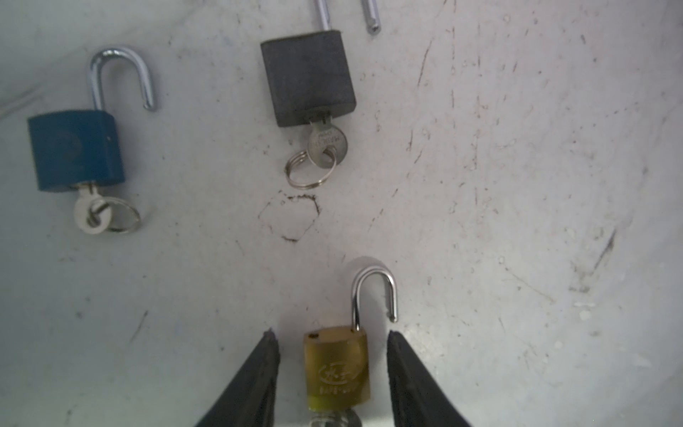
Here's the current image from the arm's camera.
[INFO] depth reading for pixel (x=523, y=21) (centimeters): 11
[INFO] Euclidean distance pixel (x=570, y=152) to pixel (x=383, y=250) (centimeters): 10
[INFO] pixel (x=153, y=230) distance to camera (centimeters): 10
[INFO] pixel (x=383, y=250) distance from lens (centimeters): 10
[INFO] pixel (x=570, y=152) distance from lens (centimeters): 11
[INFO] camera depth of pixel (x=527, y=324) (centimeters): 11
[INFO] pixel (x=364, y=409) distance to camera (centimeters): 10
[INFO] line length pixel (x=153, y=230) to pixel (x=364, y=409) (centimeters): 11
